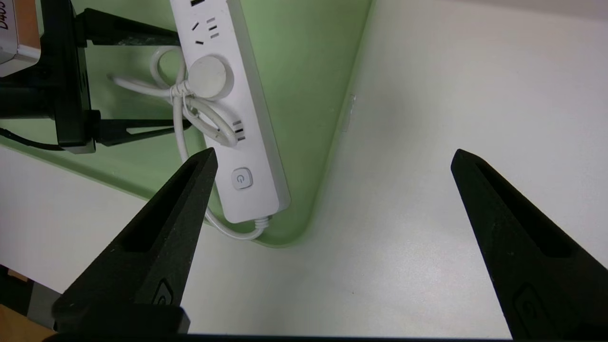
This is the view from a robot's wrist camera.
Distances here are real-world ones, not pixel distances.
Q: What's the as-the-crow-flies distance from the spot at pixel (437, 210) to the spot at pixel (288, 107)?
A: ~14.6 cm
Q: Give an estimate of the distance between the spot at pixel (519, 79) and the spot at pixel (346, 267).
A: Roughly 19.3 cm.
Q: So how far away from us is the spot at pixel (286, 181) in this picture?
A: Somewhere near 26.4 cm.
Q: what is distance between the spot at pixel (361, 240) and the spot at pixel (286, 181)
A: About 7.9 cm, straight-line.
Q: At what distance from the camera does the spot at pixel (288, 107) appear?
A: Roughly 26.1 cm from the viewpoint.
